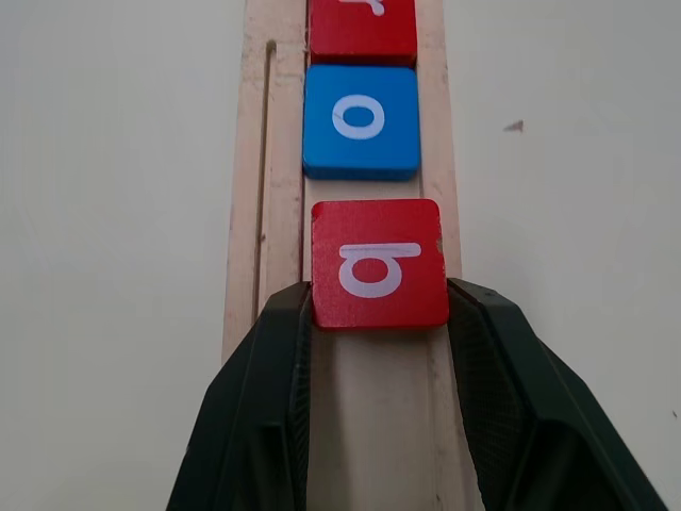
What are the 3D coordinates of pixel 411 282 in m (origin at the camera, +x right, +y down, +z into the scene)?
(0.017, 0.006, 0.092)

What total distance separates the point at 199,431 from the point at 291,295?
35 millimetres

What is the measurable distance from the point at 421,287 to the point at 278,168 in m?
0.05

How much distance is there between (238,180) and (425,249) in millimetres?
58

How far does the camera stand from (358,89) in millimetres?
117

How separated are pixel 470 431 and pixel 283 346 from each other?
0.129 feet

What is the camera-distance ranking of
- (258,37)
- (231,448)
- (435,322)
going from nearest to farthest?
(231,448) < (435,322) < (258,37)

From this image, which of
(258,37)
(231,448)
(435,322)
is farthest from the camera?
(258,37)

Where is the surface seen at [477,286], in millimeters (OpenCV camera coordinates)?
(31, 7, 92)

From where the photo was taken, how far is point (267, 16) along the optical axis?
129 millimetres

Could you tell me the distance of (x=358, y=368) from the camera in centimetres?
9.9

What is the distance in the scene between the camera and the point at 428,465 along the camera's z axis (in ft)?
0.30

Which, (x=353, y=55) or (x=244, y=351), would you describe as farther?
(x=353, y=55)

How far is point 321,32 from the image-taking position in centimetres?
11.8

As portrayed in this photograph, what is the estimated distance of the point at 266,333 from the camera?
7.2cm

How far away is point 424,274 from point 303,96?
0.06m

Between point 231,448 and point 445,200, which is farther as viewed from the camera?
point 445,200

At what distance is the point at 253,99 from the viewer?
0.408ft

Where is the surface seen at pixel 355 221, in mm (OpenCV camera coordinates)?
(5, -8, 97)

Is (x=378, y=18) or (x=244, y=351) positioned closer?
(x=244, y=351)

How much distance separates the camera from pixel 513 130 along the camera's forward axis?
5.85 inches

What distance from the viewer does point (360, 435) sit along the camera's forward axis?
0.10m
